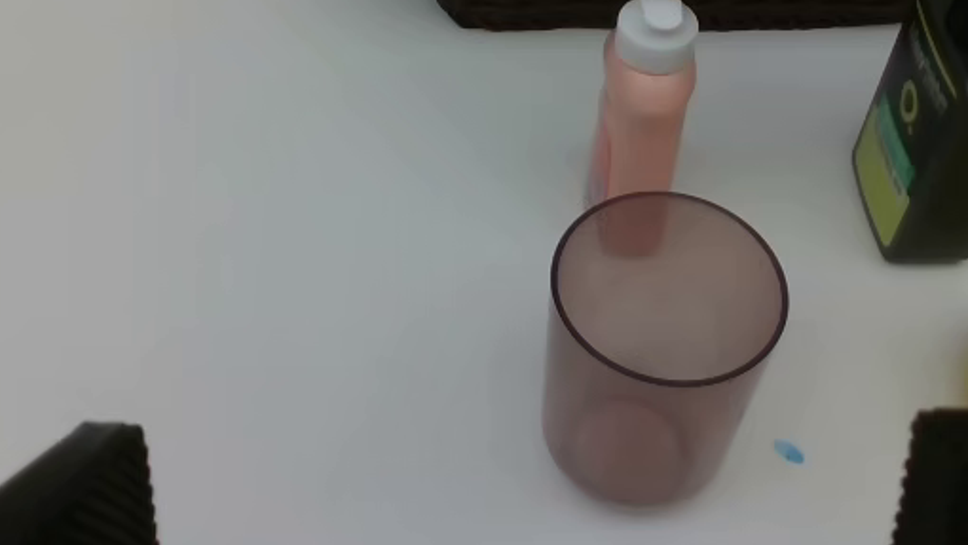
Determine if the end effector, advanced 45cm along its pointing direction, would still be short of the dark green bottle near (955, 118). No.
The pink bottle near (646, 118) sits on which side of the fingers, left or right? right
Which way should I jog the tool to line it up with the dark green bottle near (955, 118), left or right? right
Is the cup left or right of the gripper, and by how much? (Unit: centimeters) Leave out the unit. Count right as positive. 5.2
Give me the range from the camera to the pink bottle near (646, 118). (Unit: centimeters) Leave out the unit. 40.5
